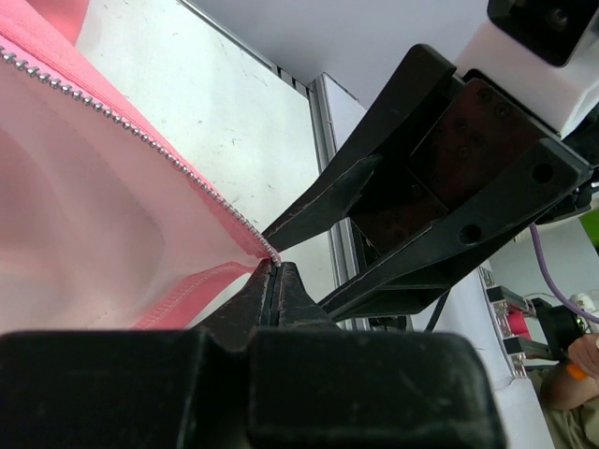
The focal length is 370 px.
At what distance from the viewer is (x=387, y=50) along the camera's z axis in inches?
21.62

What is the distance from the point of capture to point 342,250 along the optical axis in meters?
0.419

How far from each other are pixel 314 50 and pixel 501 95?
43.4 cm

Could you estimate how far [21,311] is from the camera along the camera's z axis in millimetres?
179

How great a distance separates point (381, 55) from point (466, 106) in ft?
1.493

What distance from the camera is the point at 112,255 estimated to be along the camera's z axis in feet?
0.673

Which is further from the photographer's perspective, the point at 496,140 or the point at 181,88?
the point at 181,88

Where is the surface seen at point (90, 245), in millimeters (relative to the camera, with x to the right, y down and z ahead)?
(-112, 10, 202)

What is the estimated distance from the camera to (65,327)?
193 millimetres

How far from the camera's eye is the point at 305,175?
0.424 meters

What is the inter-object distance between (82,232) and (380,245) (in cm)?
16.5

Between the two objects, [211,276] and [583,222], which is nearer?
[211,276]

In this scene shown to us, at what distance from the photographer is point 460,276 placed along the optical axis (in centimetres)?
17.7

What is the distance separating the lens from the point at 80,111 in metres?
0.160

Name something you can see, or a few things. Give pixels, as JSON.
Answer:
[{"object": "zipper teeth", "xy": [126, 126]}]

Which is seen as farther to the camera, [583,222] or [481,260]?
[583,222]

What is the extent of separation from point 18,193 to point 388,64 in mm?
541

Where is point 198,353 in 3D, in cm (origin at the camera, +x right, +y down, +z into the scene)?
(-1.0, 1.4, 4.0)
